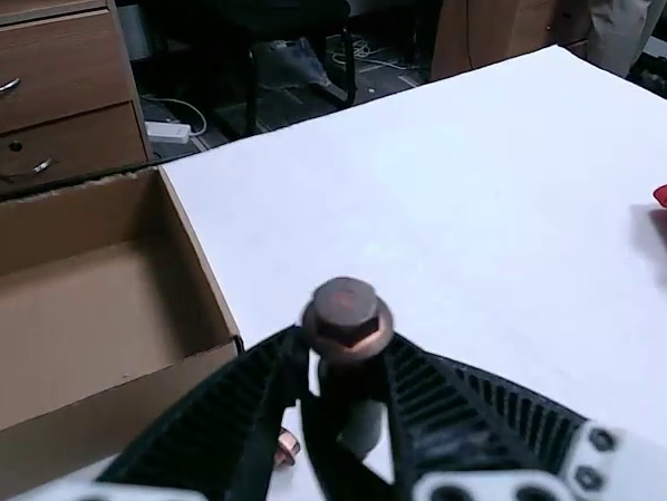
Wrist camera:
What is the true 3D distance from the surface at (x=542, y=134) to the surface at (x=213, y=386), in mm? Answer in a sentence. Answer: Going straight from the surface at (x=542, y=134) to the surface at (x=213, y=386) covers 459 mm.
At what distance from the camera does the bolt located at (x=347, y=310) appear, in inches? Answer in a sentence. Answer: The bolt located at (x=347, y=310) appears at a camera distance of 4.7 in.
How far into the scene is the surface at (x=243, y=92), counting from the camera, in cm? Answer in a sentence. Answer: The distance between the lens and the surface at (x=243, y=92) is 187.6 cm.
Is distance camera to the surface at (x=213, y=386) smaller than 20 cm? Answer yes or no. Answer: Yes
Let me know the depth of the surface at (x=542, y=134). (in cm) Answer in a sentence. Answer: The range from the camera to the surface at (x=542, y=134) is 48.1 cm.
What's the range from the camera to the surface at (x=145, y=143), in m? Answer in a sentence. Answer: The distance from the camera to the surface at (x=145, y=143) is 1.173 m.
